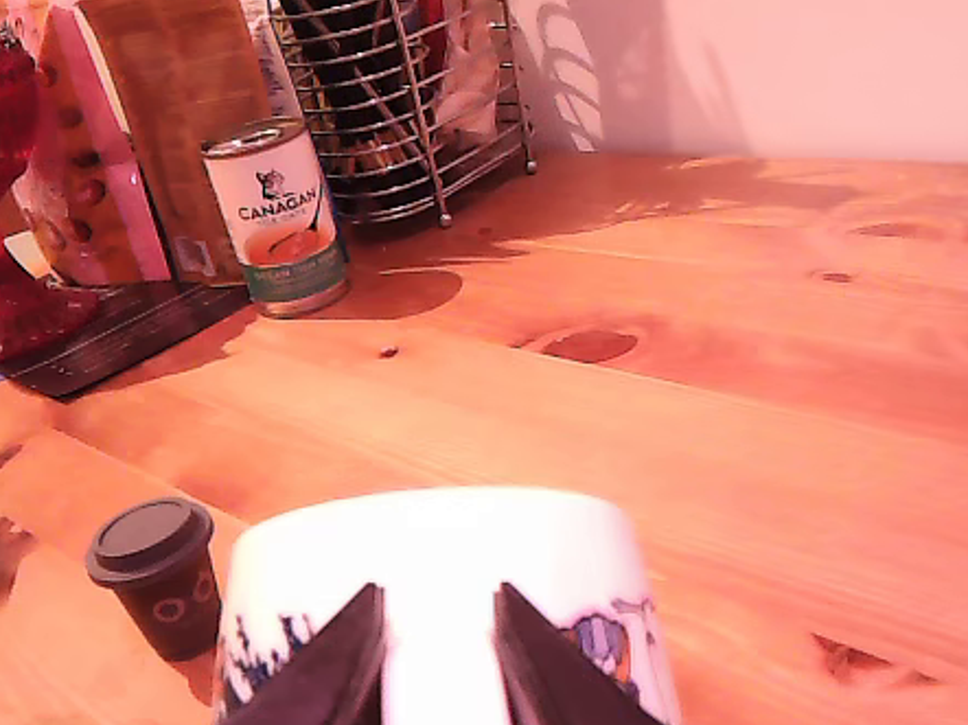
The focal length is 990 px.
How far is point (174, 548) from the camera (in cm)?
27.8
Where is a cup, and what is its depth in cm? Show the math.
Pixel: (147, 555)
Edge pixels: (130, 611), (212, 538)
Size in the image = √((212 - 130)² + (611 - 538)²) = 110 px
True size ≈ 3.1 cm
Depth = focal length · true size / size in the image = 990 · 3.1 / 110 = 27.9 cm
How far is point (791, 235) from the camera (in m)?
0.457
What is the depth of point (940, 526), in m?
0.273
